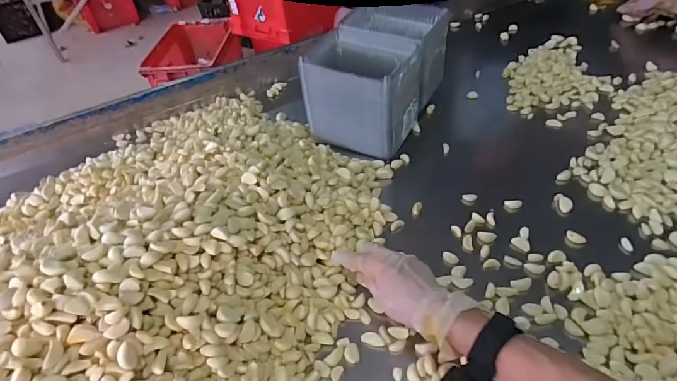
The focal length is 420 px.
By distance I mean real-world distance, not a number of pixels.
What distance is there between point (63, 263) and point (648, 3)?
1328 millimetres

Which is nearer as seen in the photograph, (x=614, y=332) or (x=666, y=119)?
(x=614, y=332)

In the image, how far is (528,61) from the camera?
93.2 centimetres

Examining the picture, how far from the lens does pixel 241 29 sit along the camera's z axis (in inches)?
94.46

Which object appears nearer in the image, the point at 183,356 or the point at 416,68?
the point at 183,356

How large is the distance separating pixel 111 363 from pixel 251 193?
26.3 centimetres

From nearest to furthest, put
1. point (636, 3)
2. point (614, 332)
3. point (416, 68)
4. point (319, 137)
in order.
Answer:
point (614, 332) < point (416, 68) < point (319, 137) < point (636, 3)

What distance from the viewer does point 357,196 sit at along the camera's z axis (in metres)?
0.67

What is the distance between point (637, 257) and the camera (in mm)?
575

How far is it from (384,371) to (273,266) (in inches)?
7.46

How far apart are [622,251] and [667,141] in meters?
0.26

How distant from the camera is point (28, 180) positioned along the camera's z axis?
89.8 centimetres

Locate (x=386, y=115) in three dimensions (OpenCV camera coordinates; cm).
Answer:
(7.7, -12.2, 68.4)

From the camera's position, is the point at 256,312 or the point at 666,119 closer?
the point at 256,312

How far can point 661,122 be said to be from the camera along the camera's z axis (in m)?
0.74

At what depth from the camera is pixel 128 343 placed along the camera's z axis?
0.42m

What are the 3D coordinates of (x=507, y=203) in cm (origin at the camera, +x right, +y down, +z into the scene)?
(26.5, 2.0, 66.0)

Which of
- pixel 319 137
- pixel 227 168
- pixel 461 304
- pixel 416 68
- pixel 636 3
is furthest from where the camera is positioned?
pixel 636 3

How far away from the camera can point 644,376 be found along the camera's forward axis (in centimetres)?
45.2

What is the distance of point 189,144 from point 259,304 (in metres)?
0.32

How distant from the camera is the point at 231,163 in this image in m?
0.64

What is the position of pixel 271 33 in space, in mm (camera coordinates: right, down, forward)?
(-365, -864, 2310)

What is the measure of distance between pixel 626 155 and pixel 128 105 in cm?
93.4
